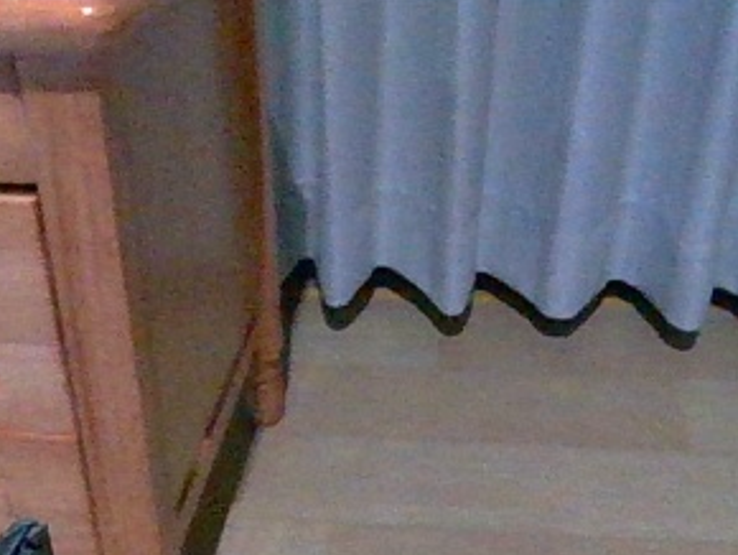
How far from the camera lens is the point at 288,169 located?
106.8 centimetres

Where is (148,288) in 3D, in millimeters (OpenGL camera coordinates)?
(-119, -7, -550)

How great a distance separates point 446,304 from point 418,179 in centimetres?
14.6

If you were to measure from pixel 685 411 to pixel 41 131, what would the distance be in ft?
2.523

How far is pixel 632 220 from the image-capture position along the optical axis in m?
1.082

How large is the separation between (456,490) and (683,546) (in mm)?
203

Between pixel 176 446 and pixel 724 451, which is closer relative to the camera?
pixel 176 446

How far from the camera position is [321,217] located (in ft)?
3.554

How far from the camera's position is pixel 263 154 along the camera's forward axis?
85.4cm

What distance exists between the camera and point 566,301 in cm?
109.4

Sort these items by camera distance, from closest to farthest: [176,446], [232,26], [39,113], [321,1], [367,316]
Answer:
1. [39,113]
2. [176,446]
3. [232,26]
4. [321,1]
5. [367,316]

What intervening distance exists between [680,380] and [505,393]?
19.4 cm

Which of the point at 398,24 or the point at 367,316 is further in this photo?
the point at 367,316

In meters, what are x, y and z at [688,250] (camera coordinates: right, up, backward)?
(0.329, 0.027, -1.042)

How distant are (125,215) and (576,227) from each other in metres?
0.649

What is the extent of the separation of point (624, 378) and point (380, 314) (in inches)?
11.54

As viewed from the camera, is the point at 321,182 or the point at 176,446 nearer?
the point at 176,446

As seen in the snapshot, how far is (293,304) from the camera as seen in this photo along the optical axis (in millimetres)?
1216

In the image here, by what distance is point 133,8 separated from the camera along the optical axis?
47.0 cm

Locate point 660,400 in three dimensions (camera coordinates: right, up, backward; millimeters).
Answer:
(303, -129, -1045)

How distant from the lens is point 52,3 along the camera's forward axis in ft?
1.457

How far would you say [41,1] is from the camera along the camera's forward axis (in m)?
0.446

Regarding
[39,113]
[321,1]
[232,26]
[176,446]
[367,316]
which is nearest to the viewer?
[39,113]
